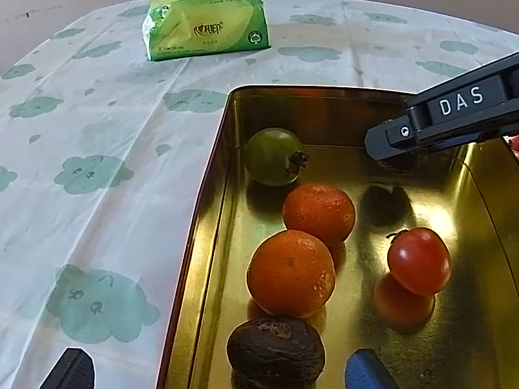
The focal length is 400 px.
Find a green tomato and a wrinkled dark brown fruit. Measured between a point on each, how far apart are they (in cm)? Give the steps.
Green tomato: at (275, 156), depth ≈ 22.5 cm
Wrinkled dark brown fruit: at (276, 356), depth ≈ 14.2 cm
Offset across the image ≈ 9.4 cm
Depth offset = 22.5 - 14.2 = 8.3 cm
Total distance = sqrt(offset across the image^2 + depth offset^2) = sqrt(9.4^2 + 8.3^2) = 12.5 cm
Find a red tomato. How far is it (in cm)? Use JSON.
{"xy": [418, 260], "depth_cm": 17.2}
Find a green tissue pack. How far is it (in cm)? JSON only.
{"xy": [207, 21], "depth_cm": 37.7}
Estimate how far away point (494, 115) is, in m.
0.103
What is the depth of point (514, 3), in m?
0.567
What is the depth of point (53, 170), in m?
0.288
